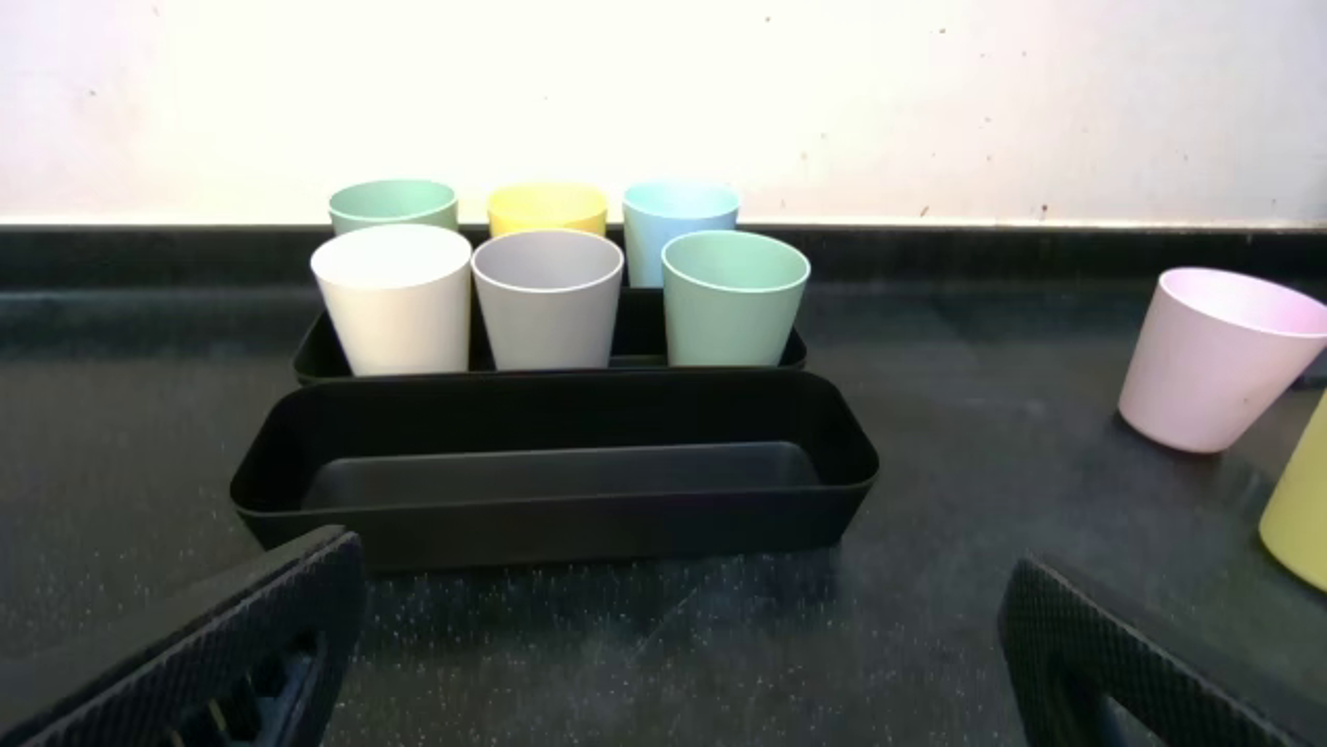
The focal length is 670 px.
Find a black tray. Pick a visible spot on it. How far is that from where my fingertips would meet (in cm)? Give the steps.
Where the fingertips would meet: pixel (650, 624), depth ~ 9.6 cm
Black tray: pixel (552, 476), depth ~ 32.5 cm
Forward = object depth - fingertip depth = 32.5 - 9.6 = 22.9 cm
Right of the fingertips ~ -4.7 cm
Down from the fingertips ~ 1.3 cm
Straight-line distance = sqrt(forward**2 + right**2 + down**2) = sqrt(22.9**2 + (-4.7)**2 + 1.3**2) = 23.4 cm
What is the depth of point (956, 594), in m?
0.278
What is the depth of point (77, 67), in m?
0.397
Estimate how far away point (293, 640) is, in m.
0.089
